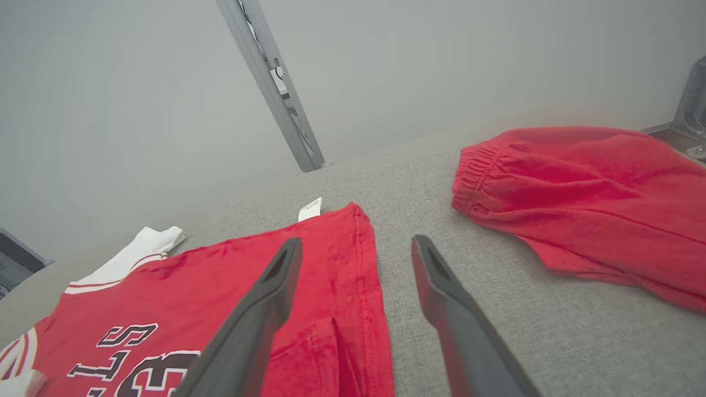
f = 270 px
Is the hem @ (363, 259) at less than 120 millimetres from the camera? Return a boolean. false
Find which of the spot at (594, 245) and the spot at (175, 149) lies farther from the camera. the spot at (175, 149)
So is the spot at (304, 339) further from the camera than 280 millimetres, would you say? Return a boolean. false
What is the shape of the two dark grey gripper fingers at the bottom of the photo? They are long and narrow, with rounded tips.
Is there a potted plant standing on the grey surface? No, there is not.
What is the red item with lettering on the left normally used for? Wearing as sports clothing.
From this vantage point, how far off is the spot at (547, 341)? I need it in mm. 153 millimetres
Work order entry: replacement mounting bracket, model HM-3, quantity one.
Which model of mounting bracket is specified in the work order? Model HM-3.
